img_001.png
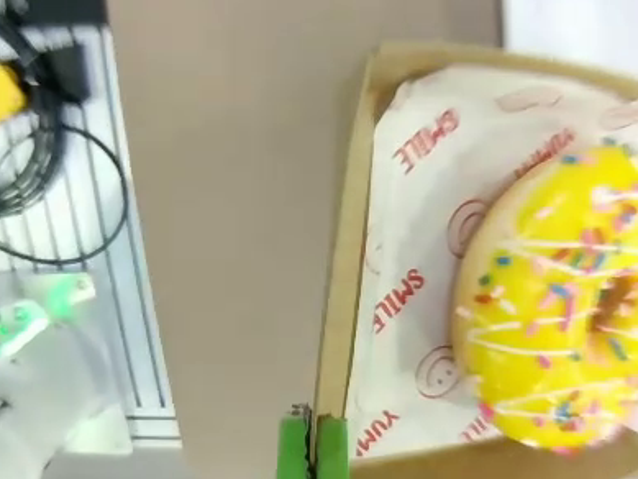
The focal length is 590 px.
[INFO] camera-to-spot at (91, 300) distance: 60 cm
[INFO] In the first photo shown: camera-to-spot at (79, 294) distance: 59 cm
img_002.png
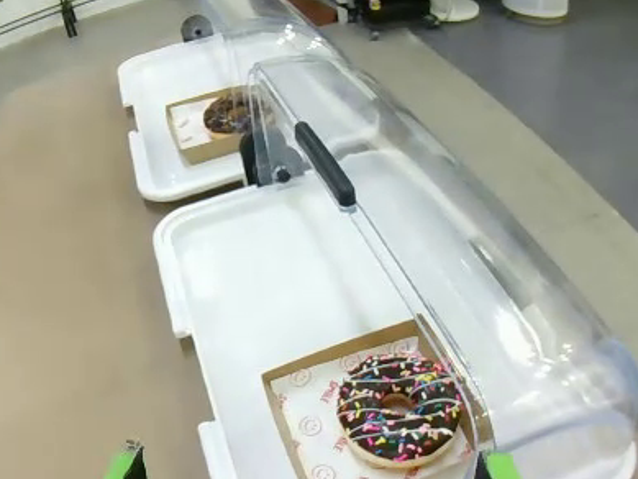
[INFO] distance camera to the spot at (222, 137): 75 cm
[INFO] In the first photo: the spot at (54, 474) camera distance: 168 cm
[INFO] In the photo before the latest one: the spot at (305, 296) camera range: 44 cm
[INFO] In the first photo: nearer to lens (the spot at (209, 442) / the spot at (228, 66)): the spot at (228, 66)
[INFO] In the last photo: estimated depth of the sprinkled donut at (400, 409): 43 cm
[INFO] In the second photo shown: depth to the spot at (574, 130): 228 cm
